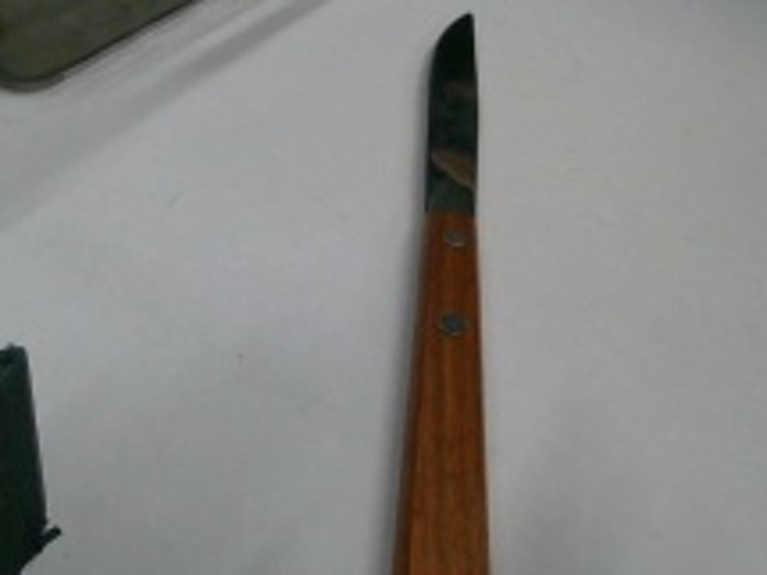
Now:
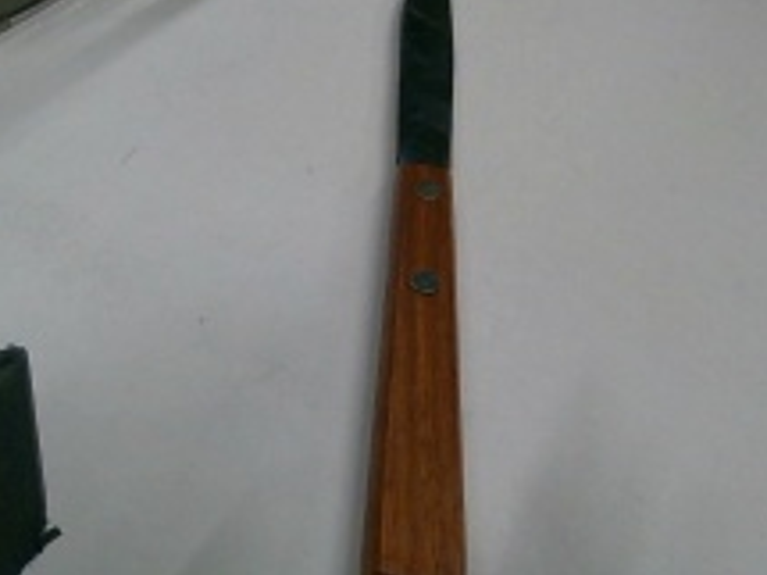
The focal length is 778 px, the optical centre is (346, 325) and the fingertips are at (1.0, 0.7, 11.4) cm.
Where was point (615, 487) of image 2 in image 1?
[630, 520]
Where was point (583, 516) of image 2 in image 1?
[600, 547]
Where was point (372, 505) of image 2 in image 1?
[402, 533]
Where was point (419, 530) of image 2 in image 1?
[446, 557]
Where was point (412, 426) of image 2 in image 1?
[439, 460]
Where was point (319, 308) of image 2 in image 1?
[350, 347]
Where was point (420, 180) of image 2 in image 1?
[447, 228]
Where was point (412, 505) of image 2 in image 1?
[439, 533]
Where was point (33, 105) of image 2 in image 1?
[85, 152]
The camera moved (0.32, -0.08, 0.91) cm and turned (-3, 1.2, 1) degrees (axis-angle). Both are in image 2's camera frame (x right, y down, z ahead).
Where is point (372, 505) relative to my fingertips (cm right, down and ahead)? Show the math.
In image 1: (402, 533)
Lens distortion: small
With the camera's turn undone = (402, 533) rotated by (3, -1.2, -1) degrees = (388, 489)
Parallax in x = 388 − 372 = 16 px
Pixels from centre = 388 − 346 = 42 px
Depth = (focal length × move right − pixels from centre × move ahead) / parallax = (778 × 0.32 − 42 × 0.91) / 16 = (248.96 − 38.22) / 16 = 210.74 / 16 = 13.2 cm
Right of the camera = (x − centre x) × depth / focal length = (372 − 346) × 13.2 / 778 = 0.4 cm
Down from the camera = (y − centre y) × depth / focal length = (505 − 325) × 13.2 / 778 = 3.1 cm
Offset = (right, down, depth) − fingertips = (0.4, 3.1, 13.2) − (1.0, 0.7, 11.4) = (-0.6, 2.4, 1.8) cm
Between the fingers? no
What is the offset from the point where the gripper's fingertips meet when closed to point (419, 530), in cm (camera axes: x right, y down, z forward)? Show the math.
In image 1: (446, 557)
Lens distortion: small
With the camera's turn undone = (446, 557) rotated by (3, -1.2, -1) degrees = (432, 511)
Parallax in y = 511 − 530 = -19 px
Pixels from centre = 511 − 325 = 186 px
Depth = (focal length × move down − pixels from centre × move ahead) / parallax = (778 × (-0.08) − 186 × 0.91) / (-19) = (-62.24 − 169.26) / (-19) = -231.5 / (-19) = 12.2 cm
Right of the camera = (x − centre x) × depth / focal length = (419 − 346) × 12.2 / 778 = 1.1 cm
Down from the camera = (y − centre y) × depth / focal length = (530 − 325) × 12.2 / 778 = 3.2 cm
Offset = (right, down, depth) − fingertips = (1.1, 3.2, 12.2) − (1.0, 0.7, 11.4) = (0.1, 2.5, 0.8) cm
Between the fingers? no
